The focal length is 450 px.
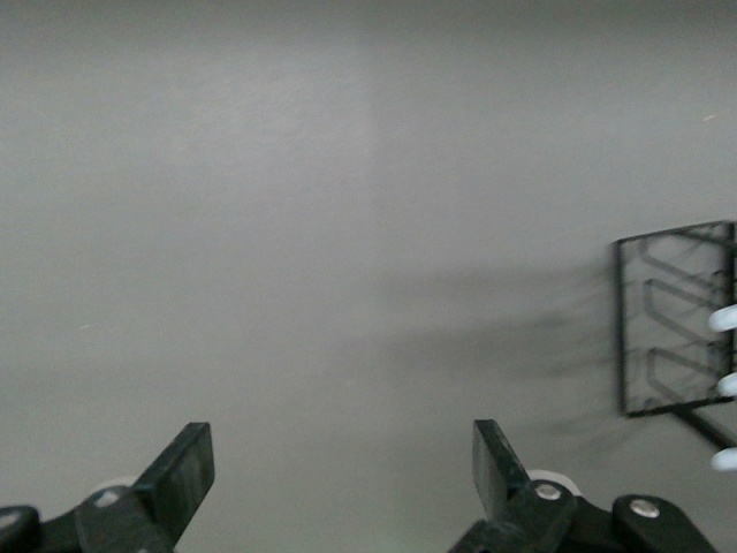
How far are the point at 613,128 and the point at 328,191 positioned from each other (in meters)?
0.322

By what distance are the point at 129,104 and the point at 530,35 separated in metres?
0.436

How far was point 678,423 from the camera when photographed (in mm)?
567

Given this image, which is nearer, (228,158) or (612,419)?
(228,158)

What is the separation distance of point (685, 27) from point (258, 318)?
0.564 meters

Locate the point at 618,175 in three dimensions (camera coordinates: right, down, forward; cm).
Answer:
(27.8, -11.9, 49.9)

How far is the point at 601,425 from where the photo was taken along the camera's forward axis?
56.7 centimetres

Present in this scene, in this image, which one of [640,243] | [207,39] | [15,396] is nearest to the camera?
[207,39]

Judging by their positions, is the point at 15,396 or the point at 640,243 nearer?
the point at 640,243

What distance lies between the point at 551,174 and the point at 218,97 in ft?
1.233

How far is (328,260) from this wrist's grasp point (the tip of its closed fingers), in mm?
368

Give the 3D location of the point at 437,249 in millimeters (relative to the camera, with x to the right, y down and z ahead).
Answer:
(75, -37, 517)

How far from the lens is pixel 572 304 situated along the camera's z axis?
532mm

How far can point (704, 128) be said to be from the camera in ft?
1.601

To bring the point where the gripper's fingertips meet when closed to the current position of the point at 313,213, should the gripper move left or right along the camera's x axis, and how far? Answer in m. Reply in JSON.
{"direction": "left", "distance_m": 0.056}

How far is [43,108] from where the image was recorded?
1.578ft

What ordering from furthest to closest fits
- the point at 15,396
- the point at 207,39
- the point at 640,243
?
the point at 15,396 > the point at 640,243 > the point at 207,39

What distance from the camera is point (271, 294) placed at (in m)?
0.528

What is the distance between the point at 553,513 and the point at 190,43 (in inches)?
20.91

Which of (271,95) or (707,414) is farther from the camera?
(707,414)

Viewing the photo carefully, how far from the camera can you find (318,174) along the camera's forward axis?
0.498 m

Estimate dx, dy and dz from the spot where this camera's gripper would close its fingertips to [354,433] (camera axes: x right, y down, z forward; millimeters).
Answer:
(-13, 132, 404)

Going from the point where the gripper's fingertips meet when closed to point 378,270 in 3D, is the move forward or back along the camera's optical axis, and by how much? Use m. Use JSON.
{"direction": "forward", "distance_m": 0.358}

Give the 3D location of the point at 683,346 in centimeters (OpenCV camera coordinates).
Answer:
(38.3, 7.9, 54.3)

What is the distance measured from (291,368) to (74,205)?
1.023 ft

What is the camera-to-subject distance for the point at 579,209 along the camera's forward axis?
50.7 cm

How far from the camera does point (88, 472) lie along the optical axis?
58.0cm
